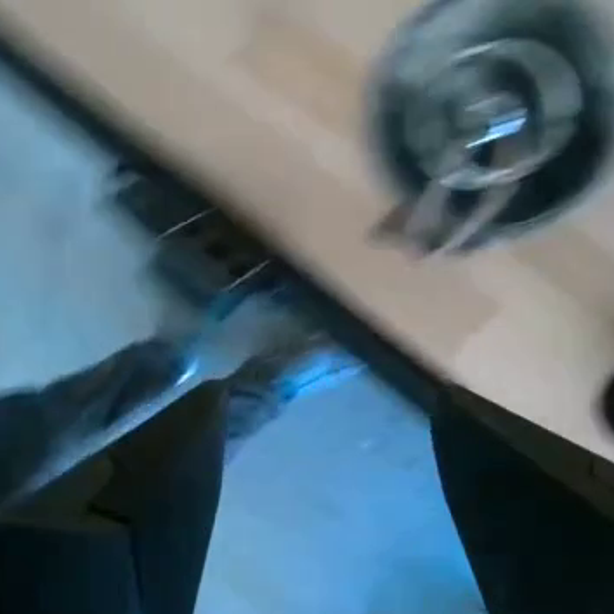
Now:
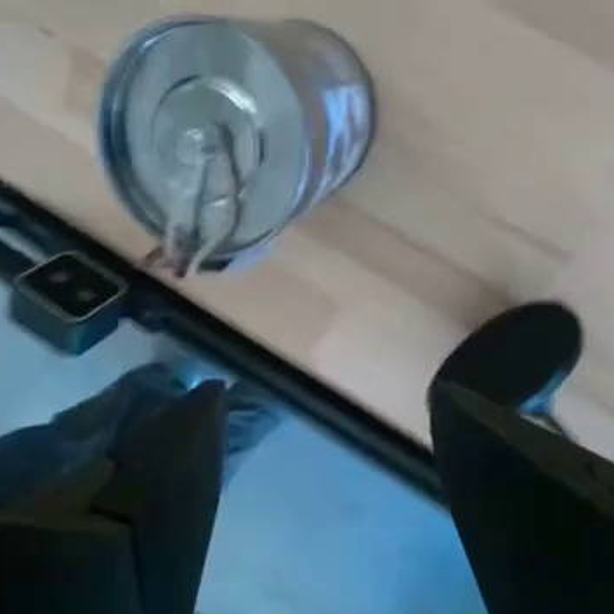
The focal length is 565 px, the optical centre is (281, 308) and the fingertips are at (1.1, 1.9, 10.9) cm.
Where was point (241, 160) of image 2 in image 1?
[536, 139]
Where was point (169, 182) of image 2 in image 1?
[443, 150]
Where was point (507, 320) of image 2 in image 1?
out of view
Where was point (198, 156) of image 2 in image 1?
[485, 128]
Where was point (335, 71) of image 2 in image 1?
out of view
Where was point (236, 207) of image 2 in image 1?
[517, 189]
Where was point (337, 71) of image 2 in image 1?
out of view
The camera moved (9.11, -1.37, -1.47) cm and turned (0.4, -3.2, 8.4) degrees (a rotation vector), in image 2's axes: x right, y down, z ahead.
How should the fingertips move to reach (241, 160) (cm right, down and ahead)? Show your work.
In image 1: (536, 139)
Lens distortion: small
Without the rotation = (536, 139) rotated by (-0.4, 3.2, -8.4) degrees = (546, 100)
Disparity in x = 546 - 241 = 305 px
Pixels from centre = 546 - 281 = 265 px
Depth = (focal length × move right - pixels from centre × move ahead) / disparity = (565 × 9.11 - 265 × (-1.47)) / 305 = (5147.15 - (-389.55)) / 305 = 5536.7 / 305 = 18.2 cm
Right of the camera = (x - centre x) × depth / focal length = (241 - 281) × 18.2 / 565 = -1.3 cm
Down from the camera = (y - centre y) × depth / focal length = (160 - 308) × 18.2 / 565 = -4.8 cm
From the fingertips = (right, down, depth) - fingertips = (-1.3, -4.8, 18.2) - (1.1, 1.9, 10.9) = (-2.4, -6.7, 7.3) cm
Would the fingertips close on that exact spot? no
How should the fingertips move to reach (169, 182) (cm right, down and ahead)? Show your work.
In image 1: (443, 150)
Lens distortion: small
Without the rotation = (443, 150) rotated by (-0.4, 3.2, -8.4) degrees = (452, 127)
Disparity in x = 452 - 169 = 283 px
Pixels from centre = 452 - 281 = 171 px
Depth = (focal length × move right - pixels from centre × move ahead) / disparity = (565 × 9.11 - 171 × (-1.47)) / 283 = (5147.15 - (-251.37)) / 283 = 5398.52 / 283 = 19.1 cm
Right of the camera = (x - centre x) × depth / focal length = (169 - 281) × 19.1 / 565 = -3.8 cm
Down from the camera = (y - centre y) × depth / focal length = (182 - 308) × 19.1 / 565 = -4.3 cm
From the fingertips = (right, down, depth) - fingertips = (-3.8, -4.3, 19.1) - (1.1, 1.9, 10.9) = (-4.9, -6.2, 8.2) cm
Would the fingertips close on that exact spot? no
